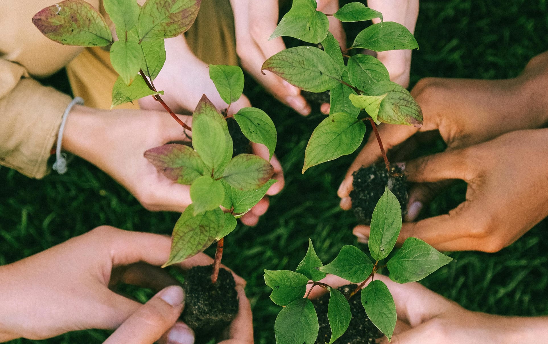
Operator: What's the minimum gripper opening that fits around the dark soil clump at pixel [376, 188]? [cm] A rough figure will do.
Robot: 5 cm wide.
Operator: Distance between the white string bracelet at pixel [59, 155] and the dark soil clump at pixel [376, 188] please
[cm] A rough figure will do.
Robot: Approximately 27 cm.
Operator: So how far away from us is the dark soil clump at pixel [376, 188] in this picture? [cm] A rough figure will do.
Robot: Roughly 39 cm from the viewpoint.
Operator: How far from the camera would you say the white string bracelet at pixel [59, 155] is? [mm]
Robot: Depth: 442 mm.
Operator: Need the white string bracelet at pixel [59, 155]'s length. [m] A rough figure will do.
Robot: It's 0.07 m long.
